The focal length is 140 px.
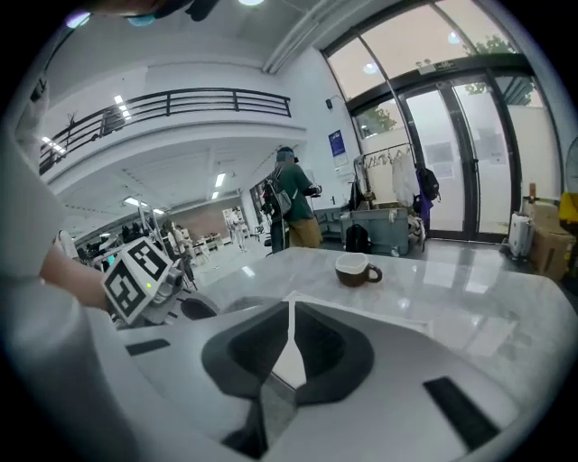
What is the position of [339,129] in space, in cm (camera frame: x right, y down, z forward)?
(90.3, -204.0, 213.2)

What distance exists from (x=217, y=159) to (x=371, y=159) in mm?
3572

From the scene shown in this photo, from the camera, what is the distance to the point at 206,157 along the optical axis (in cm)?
269.5

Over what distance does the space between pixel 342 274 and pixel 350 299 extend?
70 millimetres

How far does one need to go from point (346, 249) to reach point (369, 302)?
6.190ft

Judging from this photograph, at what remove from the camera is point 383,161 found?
73.17 inches

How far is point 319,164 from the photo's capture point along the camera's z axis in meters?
2.759

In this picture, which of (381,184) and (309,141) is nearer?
(381,184)

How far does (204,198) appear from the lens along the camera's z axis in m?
5.226

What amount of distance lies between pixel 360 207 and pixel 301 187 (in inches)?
56.70

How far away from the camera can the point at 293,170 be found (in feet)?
4.371

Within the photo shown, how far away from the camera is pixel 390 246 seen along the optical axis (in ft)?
5.786

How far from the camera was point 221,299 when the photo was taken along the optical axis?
42.9 centimetres

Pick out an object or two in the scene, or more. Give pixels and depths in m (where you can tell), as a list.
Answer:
- person (294, 208): 1.423 m
- box (548, 252)

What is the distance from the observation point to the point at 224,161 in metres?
3.381

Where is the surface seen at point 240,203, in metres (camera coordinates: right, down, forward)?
(-2.247, -1.469, 5.749)

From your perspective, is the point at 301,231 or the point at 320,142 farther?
the point at 320,142

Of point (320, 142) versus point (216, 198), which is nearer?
point (320, 142)
